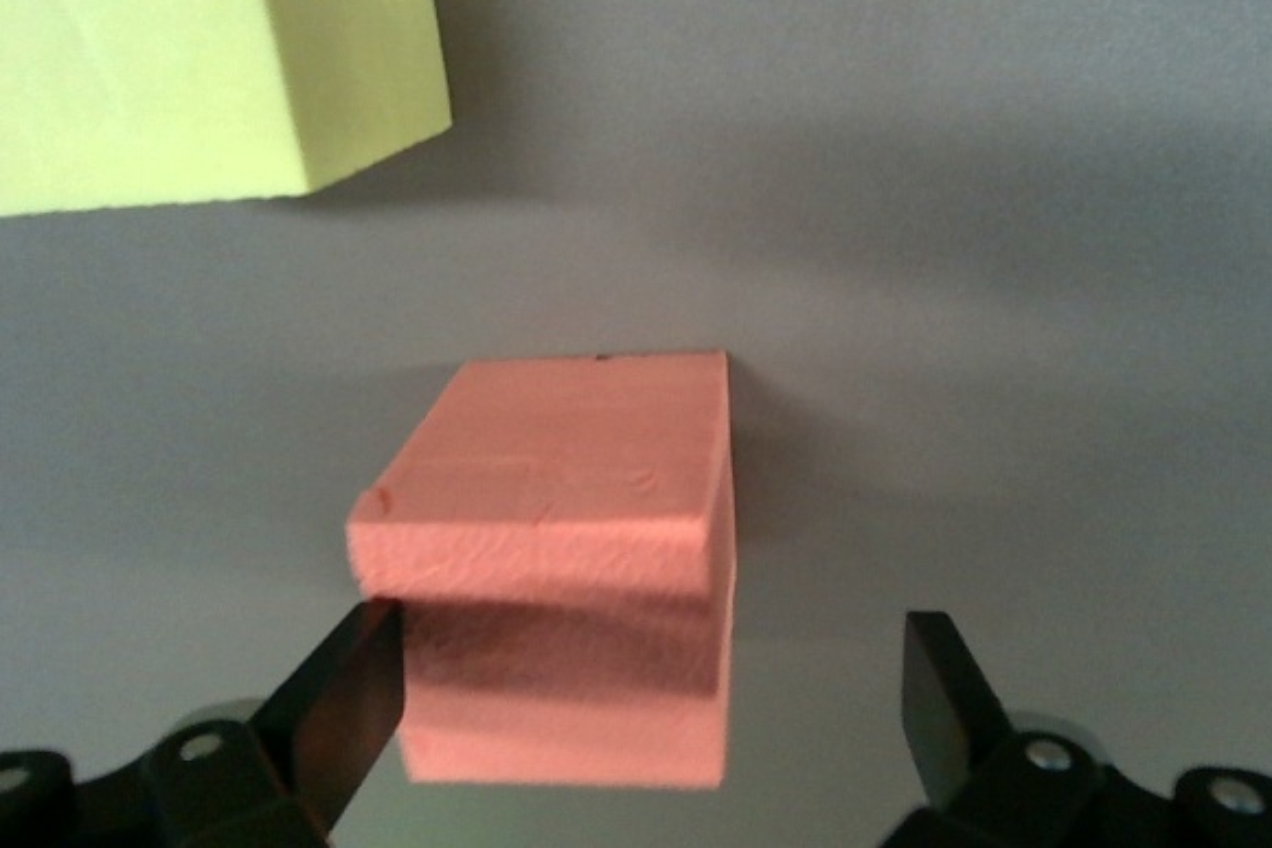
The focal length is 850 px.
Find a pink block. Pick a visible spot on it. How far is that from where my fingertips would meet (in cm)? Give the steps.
Where the fingertips would meet: at (655, 652), depth ≈ 16.4 cm
Pink block: at (549, 524), depth ≈ 13.1 cm
Ahead = object depth - fingertip depth = 13.1 - 16.4 = -3.3 cm
Right of the fingertips ≈ -1.4 cm
Down from the fingertips ≈ -3.2 cm
Straight-line distance = √(ahead² + right² + down²) = √((-3.3)² + (-1.4)² + (-3.2)²) = 4.8 cm
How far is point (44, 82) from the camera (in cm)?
11.4
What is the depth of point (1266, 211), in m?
0.17
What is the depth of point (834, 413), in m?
0.19
